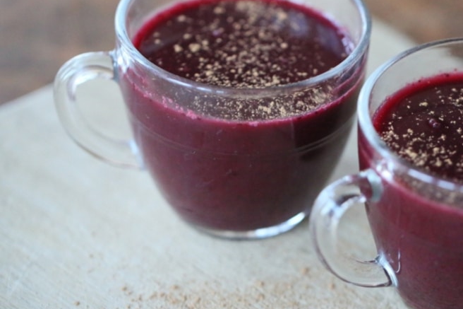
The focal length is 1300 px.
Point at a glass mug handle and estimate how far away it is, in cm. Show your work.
Pixel: (77, 119)
Endpoints: (70, 59), (111, 163)
Apparent size = sqrt((111 - 70)**2 + (163 - 59)**2) = 112 px
Actual size ~ 4.1 cm
Depth = focal length * actual size / apparent size = 1300 * 4.1 / 112 = 47.6 cm
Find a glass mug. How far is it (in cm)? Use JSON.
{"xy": [459, 238], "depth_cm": 40.2}
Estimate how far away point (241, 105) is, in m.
0.433
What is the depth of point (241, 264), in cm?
47.2
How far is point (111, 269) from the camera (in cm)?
46.5
